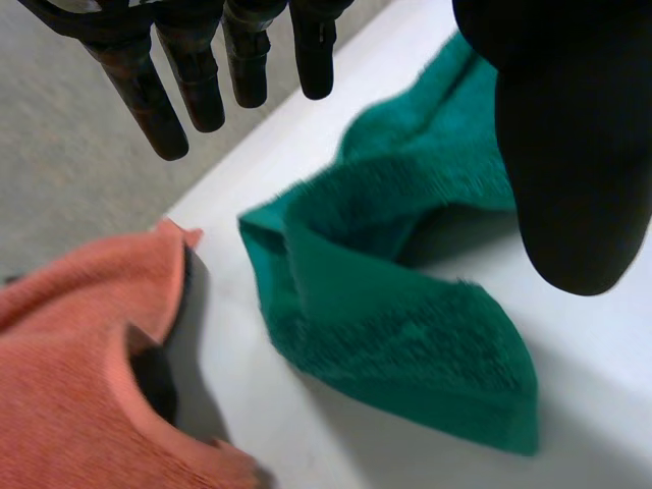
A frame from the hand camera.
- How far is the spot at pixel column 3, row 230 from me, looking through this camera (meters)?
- 0.574m
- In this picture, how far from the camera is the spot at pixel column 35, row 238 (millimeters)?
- 597mm
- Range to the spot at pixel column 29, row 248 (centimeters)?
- 59.7cm
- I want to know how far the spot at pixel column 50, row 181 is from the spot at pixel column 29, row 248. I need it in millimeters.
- 107mm
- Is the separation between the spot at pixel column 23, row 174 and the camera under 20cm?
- No
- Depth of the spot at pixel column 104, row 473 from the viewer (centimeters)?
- 14.6cm
